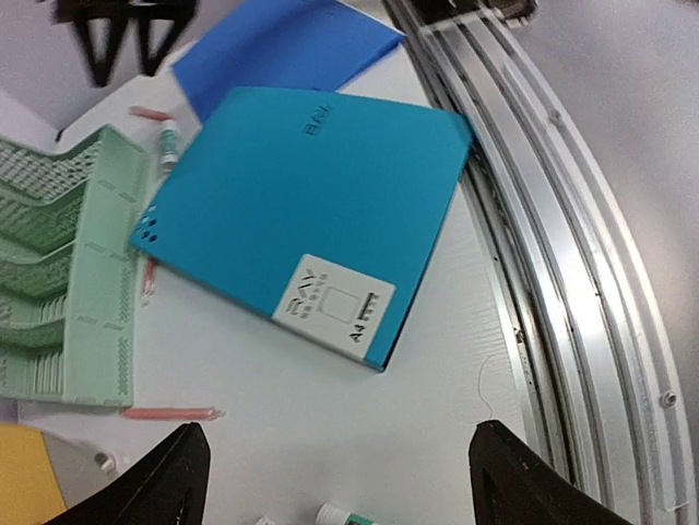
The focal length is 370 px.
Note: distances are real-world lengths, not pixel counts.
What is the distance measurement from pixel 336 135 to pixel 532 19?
0.873 ft

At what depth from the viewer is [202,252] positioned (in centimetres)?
33.2

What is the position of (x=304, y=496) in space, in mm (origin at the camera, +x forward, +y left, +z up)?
(253, 28, -190)

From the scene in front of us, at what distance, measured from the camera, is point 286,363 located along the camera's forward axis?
0.970 feet

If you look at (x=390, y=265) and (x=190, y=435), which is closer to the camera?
(x=190, y=435)

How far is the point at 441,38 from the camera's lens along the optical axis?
1.130ft

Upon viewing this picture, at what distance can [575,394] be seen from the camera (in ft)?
0.678

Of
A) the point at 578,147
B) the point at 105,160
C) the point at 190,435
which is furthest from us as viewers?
the point at 105,160

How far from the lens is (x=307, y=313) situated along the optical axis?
11.06 inches

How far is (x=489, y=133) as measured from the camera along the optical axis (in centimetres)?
29.2

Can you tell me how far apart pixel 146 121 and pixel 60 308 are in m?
0.310

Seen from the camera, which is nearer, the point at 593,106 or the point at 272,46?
the point at 593,106

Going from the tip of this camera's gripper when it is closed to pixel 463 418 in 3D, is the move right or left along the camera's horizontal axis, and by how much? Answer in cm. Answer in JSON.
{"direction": "right", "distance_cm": 8.9}

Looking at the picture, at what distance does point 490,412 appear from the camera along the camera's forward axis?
23.2cm

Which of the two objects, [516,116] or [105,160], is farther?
[105,160]

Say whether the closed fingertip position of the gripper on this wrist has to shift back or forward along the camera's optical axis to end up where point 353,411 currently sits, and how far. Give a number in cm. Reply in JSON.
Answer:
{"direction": "forward", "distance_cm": 17.2}

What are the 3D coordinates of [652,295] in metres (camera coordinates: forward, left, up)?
(0.204, -0.229, -0.029)

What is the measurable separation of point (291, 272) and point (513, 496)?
0.249 meters

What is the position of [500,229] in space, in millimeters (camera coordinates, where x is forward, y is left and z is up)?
(269, -125, 21)

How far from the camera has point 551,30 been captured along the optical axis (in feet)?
1.012

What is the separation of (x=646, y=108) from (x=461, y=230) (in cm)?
22.8

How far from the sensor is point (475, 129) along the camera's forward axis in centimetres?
29.6

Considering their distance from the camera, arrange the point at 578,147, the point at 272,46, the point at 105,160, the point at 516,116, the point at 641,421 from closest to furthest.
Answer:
the point at 641,421
the point at 578,147
the point at 516,116
the point at 105,160
the point at 272,46

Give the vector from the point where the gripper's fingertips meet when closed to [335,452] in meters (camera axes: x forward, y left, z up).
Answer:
(0.165, 0.002, -0.097)

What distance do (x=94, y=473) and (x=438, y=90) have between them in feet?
1.716

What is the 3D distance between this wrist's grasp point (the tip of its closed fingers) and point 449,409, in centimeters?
17.8

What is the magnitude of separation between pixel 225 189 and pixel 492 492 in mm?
341
